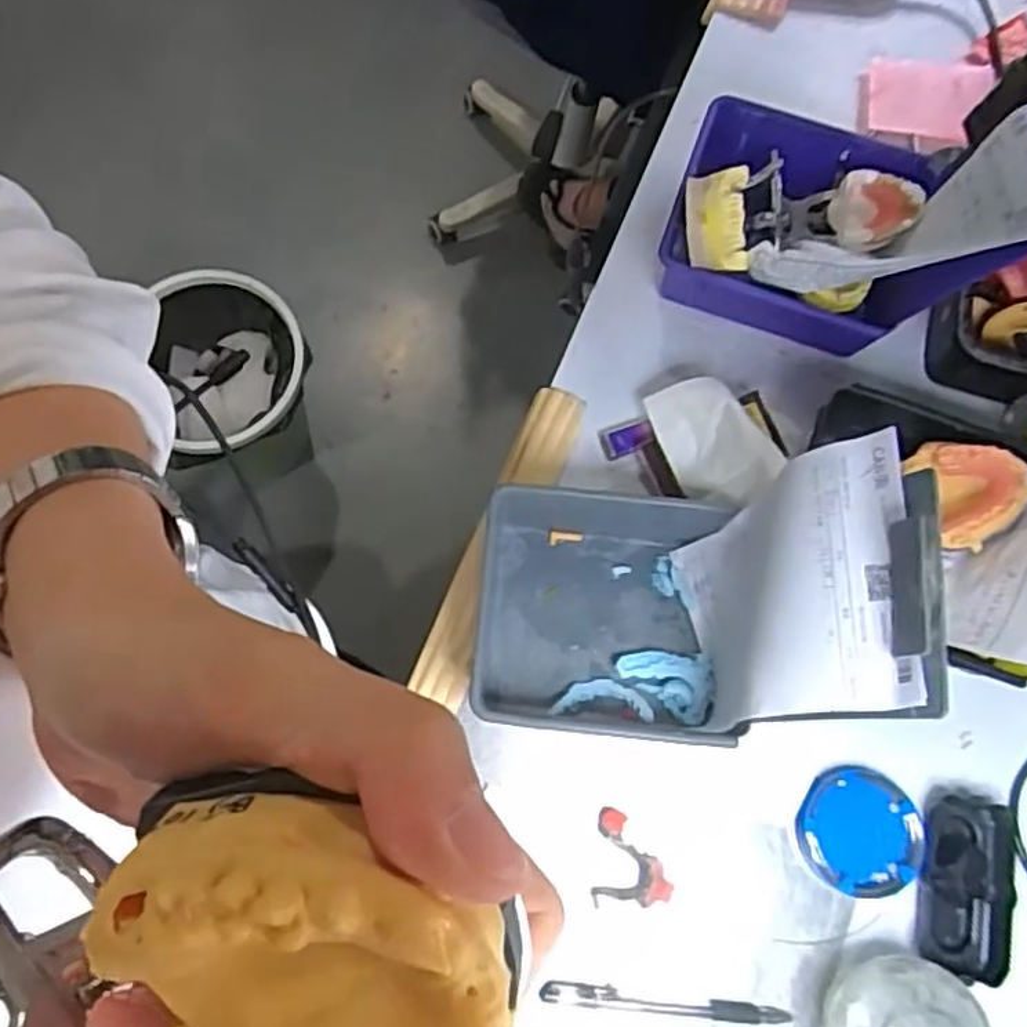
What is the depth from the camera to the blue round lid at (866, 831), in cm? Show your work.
Opposite edges: (857, 765), (857, 900)
Physical size across the view ≈ 9.0 cm
Size in the image = 900 - 765 = 135 px
Focal length ≈ 840 px
Depth = focal length × physical size / size in the image = 840 × 9.0 / 135 = 56.0 cm
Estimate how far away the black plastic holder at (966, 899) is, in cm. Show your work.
Opposite edges: (978, 793), (962, 981)
Physical size across the view ≈ 12.3 cm
Size in the image = √((978 - 962)² + (981 - 793)²) = 189 px
Depth = focal length × physical size / size in the image = 840 × 12.3 / 189 = 54.7 cm
